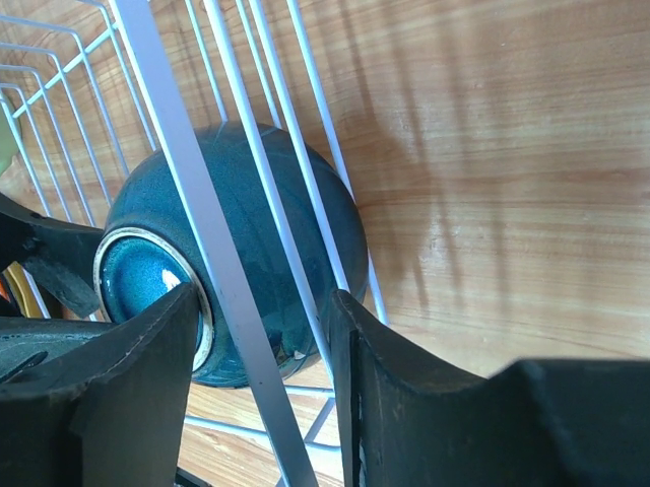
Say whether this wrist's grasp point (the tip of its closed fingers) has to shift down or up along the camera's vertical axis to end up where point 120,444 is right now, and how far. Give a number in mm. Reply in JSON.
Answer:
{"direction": "down", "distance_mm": 17}

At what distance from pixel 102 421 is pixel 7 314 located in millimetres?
205

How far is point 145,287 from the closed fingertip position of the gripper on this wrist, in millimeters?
46

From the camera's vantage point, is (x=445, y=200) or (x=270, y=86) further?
(x=270, y=86)

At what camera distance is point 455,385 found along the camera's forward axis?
69 millimetres

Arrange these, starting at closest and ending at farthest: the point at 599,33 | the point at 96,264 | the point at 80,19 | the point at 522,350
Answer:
the point at 599,33 < the point at 96,264 < the point at 522,350 < the point at 80,19

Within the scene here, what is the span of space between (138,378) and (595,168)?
157 millimetres

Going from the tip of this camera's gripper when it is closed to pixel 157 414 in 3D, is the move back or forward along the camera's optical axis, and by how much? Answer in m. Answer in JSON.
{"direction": "back", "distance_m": 0.055}

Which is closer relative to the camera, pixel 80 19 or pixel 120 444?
pixel 120 444

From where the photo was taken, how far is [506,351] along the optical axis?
0.638 ft

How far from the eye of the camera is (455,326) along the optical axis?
0.666 feet

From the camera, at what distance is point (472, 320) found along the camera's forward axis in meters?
0.20

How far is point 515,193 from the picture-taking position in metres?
0.17

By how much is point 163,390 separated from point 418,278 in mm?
135

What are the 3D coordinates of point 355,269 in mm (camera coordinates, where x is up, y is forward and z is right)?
(-10, 179, 12)

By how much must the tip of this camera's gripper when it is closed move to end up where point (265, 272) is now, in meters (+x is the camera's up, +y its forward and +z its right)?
(0.007, 0.002, 0.000)

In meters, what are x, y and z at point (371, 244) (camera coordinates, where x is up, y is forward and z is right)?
(0.000, 0.211, 0.021)

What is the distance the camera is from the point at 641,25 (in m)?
0.14

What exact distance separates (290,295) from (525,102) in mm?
108

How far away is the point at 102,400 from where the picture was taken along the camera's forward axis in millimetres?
64

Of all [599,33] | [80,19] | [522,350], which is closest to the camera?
[599,33]

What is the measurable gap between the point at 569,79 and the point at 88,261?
9.33 inches

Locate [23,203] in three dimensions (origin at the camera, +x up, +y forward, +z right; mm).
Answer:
(40, 398, -296)

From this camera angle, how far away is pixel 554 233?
0.558 feet

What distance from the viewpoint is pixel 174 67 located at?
240 mm

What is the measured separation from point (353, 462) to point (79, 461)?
0.06 metres

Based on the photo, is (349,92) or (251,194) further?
(349,92)
